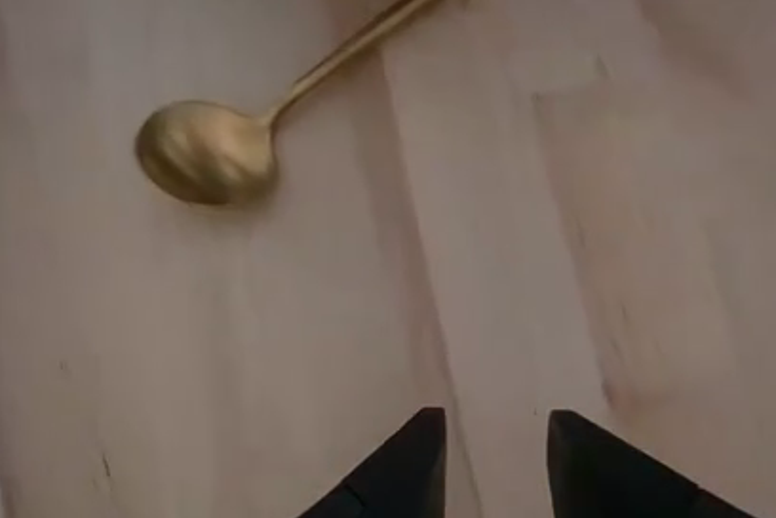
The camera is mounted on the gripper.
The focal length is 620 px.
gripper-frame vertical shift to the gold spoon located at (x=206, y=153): 1.8 inches up.
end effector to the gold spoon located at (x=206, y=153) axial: 3.7 inches.
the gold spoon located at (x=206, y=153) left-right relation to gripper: Left.
